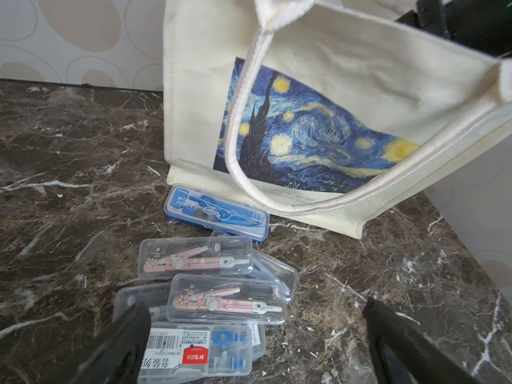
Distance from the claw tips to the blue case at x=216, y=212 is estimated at 24.1 cm.
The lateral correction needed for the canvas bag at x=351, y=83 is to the right.
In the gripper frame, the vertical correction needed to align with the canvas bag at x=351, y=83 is 8.2 cm up.
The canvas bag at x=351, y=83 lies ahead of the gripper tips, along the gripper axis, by 14.8 cm.
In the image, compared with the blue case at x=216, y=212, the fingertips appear lower.
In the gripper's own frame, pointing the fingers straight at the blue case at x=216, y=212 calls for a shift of 6.1 cm left and 8.7 cm down.
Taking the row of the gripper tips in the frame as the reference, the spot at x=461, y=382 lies below it.
